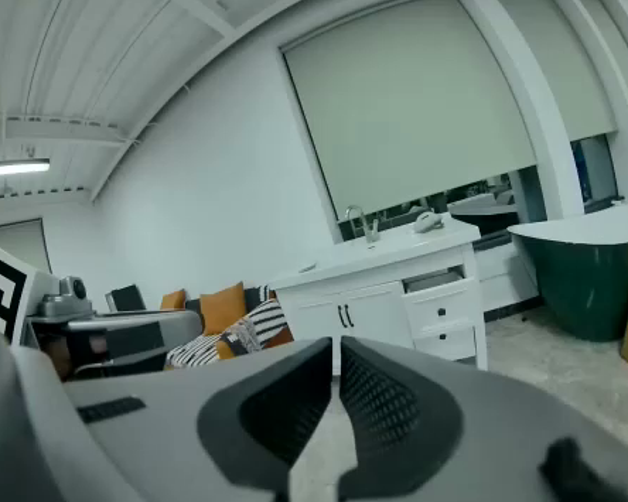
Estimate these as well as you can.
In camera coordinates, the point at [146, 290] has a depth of 9 ft.
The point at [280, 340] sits 5 ft from the camera.
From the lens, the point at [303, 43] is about 5 ft away.
